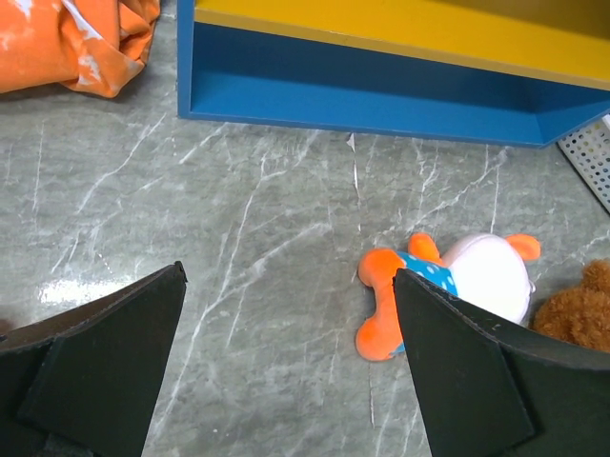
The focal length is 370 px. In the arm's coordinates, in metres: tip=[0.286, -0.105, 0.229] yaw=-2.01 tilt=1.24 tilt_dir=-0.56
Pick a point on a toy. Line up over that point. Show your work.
Toy: at (481, 270)
Going straight down, the gripper lands at: (221, 323)
Error right in the image ≈ 0.230 m
Error up in the image ≈ 0.051 m
Image right, in the arm's axes = (cos(yaw), sin(yaw)) = (cos(-2.01), sin(-2.01)) = (-0.425, -0.905)
Image up, in the arm's axes = (-sin(yaw), cos(yaw)) = (0.905, -0.425)
Move = error right × image right + error up × image up = 0.230 × (-0.425, -0.905) + 0.051 × (0.905, -0.425) = (-0.052, -0.230) m
Goal = tip + move = (0.286, -0.105) + (-0.052, -0.230) = (0.234, -0.335) m
Length of the move = √((-0.052)² + (-0.230)²) = 0.236 m
Already lined up (within 0.02 m)? 0.236 ≥ 0.02, so no
